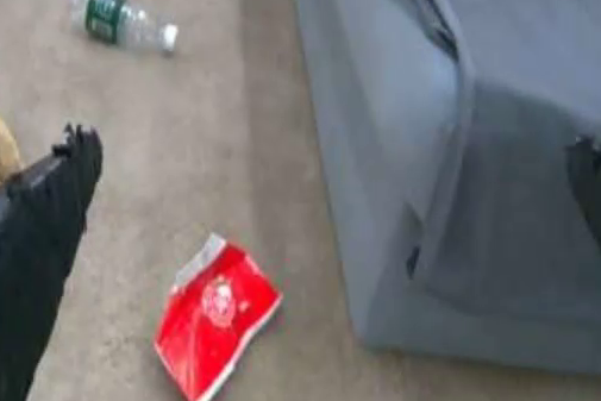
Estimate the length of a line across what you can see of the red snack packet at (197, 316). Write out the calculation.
Real span ≈ 9.4 cm
Edges: (170, 297), (244, 349)
Span in pixels = √((244 − 170)² + (349 − 297)²) = 90 px
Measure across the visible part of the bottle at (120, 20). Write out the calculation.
Real span ≈ 17.7 cm
Edges: (71, 1), (175, 42)
Span in pixels = √((175 − 71)² + (42 − 1)²) = 112 px
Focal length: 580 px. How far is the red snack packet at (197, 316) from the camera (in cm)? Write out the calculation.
Depth = focal length × real span / span in pixels = 580 × 9.4 / 90 = 60.6 cm
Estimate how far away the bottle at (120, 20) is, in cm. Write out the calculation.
Depth = focal length × real span / span in pixels = 580 × 17.7 / 112 = 91.7 cm
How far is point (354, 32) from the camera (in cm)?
70.5
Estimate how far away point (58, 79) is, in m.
0.875
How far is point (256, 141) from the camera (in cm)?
89.8
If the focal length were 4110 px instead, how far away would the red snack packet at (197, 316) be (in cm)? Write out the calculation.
Depth = focal length × real span / span in pixels = 4110 × 9.4 / 90 = 429.3 cm
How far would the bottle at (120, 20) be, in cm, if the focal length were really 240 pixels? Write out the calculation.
Depth = focal length × real span / span in pixels = 240 × 17.7 / 112 = 37.9 cm
